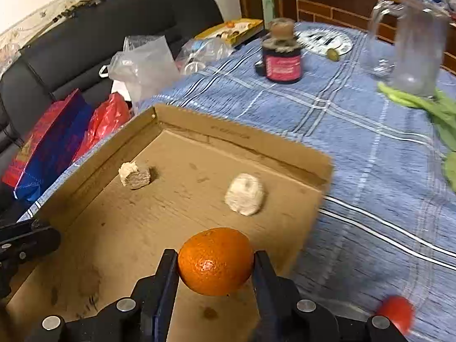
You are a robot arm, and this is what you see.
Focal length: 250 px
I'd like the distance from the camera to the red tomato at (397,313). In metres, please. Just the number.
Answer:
0.116
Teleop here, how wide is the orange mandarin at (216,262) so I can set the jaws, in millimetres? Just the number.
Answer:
33
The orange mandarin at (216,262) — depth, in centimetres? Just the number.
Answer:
10.1
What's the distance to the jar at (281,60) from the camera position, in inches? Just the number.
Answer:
11.7
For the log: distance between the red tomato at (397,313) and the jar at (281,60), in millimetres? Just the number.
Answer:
310
